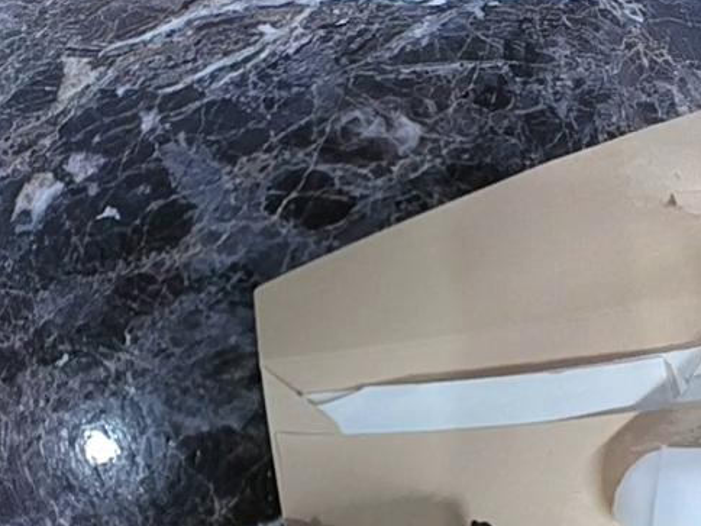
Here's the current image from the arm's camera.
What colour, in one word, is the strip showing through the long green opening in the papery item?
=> White (the papery item is tan, not green)
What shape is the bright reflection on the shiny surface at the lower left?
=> It is a roughly round spot.
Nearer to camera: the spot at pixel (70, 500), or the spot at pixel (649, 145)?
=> The spot at pixel (70, 500)
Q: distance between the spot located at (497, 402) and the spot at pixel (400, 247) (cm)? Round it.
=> 4 cm
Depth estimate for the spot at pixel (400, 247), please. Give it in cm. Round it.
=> 11 cm
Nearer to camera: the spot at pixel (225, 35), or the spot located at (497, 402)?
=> The spot located at (497, 402)
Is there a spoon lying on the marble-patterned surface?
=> No, there is no spoon in view.
